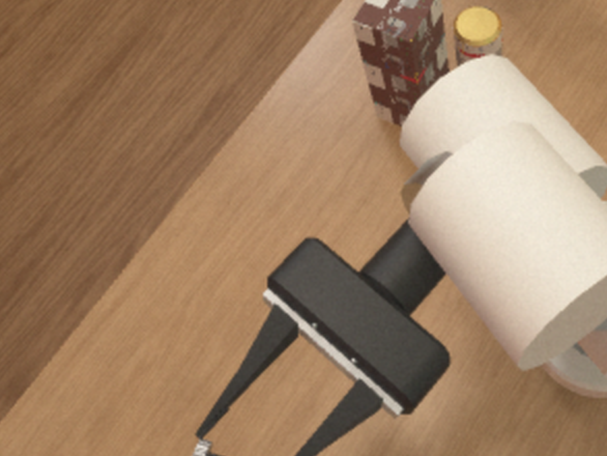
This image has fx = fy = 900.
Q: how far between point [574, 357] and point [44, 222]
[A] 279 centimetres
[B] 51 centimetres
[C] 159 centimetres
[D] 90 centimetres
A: C
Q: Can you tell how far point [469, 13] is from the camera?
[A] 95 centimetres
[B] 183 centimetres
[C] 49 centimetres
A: A
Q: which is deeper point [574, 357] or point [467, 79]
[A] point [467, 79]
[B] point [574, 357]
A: B
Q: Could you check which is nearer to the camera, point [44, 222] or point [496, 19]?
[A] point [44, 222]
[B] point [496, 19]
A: B
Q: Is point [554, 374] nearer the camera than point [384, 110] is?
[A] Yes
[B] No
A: A
